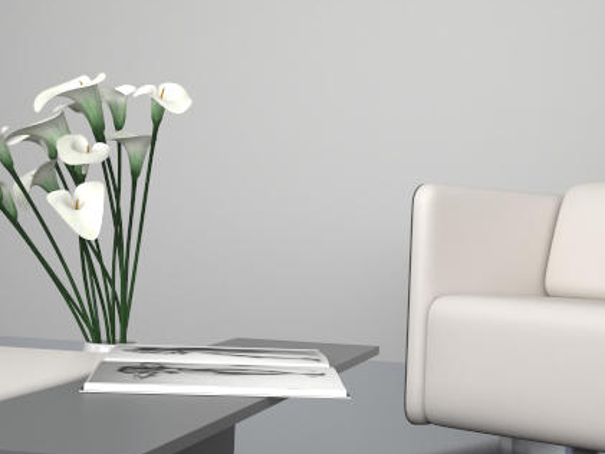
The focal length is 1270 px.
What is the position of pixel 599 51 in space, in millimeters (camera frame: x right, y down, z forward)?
(1166, -690, 4877)

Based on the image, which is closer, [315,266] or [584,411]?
[584,411]

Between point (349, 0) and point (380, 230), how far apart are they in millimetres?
954

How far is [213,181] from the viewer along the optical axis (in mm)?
5328

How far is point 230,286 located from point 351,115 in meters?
0.87

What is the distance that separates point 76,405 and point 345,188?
12.0ft

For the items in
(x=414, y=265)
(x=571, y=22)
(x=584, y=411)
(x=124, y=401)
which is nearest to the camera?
(x=124, y=401)

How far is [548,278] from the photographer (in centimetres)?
357

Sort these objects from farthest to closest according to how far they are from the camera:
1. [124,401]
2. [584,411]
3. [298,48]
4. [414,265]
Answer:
[298,48] > [414,265] > [584,411] > [124,401]

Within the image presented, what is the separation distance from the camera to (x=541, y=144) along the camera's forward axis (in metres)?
4.94

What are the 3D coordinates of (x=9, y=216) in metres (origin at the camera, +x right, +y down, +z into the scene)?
(-0.52, -0.02, 2.30)

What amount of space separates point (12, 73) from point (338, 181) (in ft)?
5.12

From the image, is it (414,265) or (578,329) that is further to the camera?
(414,265)

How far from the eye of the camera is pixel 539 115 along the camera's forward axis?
4944 millimetres

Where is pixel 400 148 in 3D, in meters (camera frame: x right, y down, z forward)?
(0.40, -0.32, 5.10)

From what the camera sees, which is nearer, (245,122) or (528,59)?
(528,59)

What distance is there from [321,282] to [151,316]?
0.76 m

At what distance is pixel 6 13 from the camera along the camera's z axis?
5.61 m

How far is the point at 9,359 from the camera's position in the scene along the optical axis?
202 cm

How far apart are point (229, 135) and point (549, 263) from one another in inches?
81.2

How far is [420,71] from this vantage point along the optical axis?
5.08 meters

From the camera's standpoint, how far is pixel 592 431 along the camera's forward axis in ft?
9.33

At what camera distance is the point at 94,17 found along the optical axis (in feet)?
18.0
